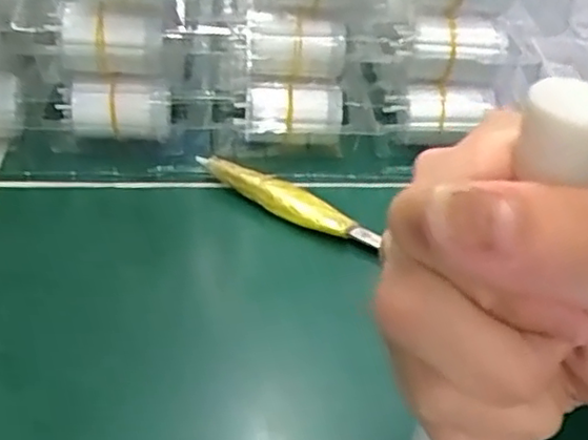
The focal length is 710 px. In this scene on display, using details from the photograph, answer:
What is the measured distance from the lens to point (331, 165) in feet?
1.412

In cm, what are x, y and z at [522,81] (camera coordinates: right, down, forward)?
(13.3, -8.1, 41.2)

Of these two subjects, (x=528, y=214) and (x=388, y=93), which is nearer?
(x=528, y=214)

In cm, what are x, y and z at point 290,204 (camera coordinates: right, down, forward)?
(-0.2, -0.9, 38.3)

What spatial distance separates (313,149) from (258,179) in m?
0.060

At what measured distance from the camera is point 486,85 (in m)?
0.426

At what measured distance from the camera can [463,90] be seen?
434 millimetres

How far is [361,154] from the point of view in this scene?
17.17 inches

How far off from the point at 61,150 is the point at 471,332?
1.069 ft

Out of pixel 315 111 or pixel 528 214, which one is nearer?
pixel 528 214

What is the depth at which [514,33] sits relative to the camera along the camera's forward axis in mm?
411

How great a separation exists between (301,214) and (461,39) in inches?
5.58

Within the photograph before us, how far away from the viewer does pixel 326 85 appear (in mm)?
421

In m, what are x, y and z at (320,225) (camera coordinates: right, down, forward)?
(0.014, 0.003, 0.375)

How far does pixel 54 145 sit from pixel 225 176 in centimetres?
10.6

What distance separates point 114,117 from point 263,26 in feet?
0.329

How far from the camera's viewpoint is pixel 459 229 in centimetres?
13.0

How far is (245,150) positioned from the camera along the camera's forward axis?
42.7cm

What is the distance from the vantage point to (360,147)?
17.23 inches

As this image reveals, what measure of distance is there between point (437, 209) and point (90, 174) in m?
0.311
